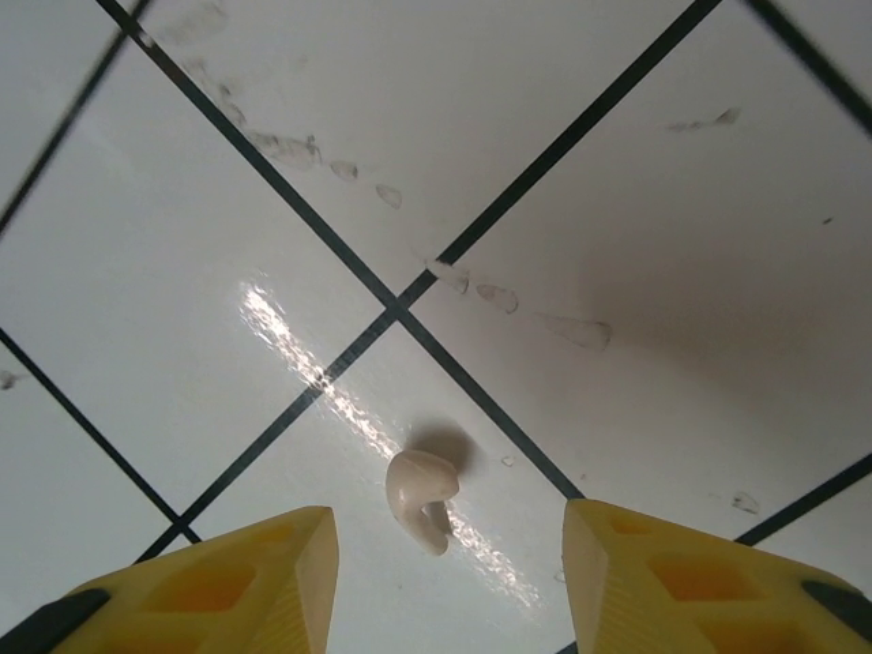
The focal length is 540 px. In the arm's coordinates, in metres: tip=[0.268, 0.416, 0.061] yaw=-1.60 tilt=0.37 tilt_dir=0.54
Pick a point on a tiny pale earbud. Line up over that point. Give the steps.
Tiny pale earbud: pixel (423, 477)
Spot straight below the gripper: (483, 439)
Gap right in the image ≈ -0.013 m
Gap up in the image ≈ -0.006 m
Image right, in the arm's axes = (cos(yaw), sin(yaw)) = (cos(-1.60), sin(-1.60)) = (-0.029, -1.000)
Image up, in the arm's axes = (-sin(yaw), cos(yaw)) = (1.000, -0.029)
Move = gap right × image right + gap up × image up = -0.013 × (-0.029, -1.000) + (-0.006) × (1.000, -0.029) = (-0.006, 0.013) m
New position = tip + move = (0.268, 0.416) + (-0.006, 0.013) = (0.262, 0.429) m
Length of the move = √((-0.006)² + 0.013²) = 0.014 m
Lined up before the move (within 0.02 m)? 0.014 < 0.02, so yes
